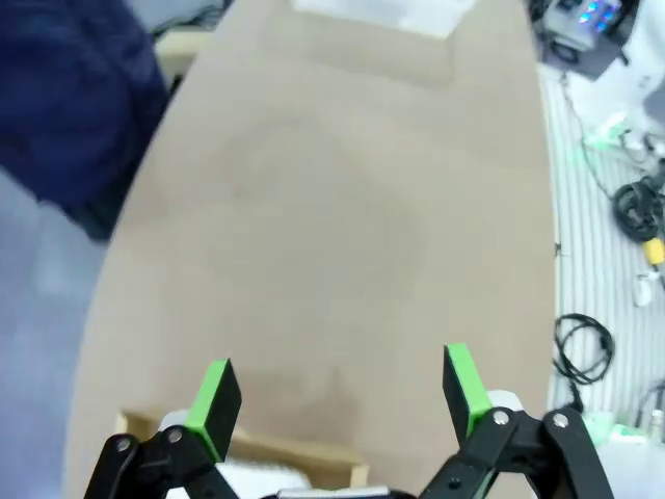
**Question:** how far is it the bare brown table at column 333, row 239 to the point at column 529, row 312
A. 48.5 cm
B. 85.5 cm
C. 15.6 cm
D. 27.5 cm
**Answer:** D

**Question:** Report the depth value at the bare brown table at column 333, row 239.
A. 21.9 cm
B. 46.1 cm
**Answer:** B

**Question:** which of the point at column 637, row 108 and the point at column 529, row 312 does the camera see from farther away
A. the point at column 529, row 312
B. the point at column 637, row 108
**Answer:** B

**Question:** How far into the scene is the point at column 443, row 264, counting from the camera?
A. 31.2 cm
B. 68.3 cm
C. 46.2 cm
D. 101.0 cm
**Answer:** C

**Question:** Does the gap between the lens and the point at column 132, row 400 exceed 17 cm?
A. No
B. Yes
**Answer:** B

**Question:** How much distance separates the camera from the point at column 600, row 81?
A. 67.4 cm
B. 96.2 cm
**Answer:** A

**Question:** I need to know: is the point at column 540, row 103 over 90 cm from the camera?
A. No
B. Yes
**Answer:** A

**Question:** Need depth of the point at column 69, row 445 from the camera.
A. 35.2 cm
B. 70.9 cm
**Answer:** A

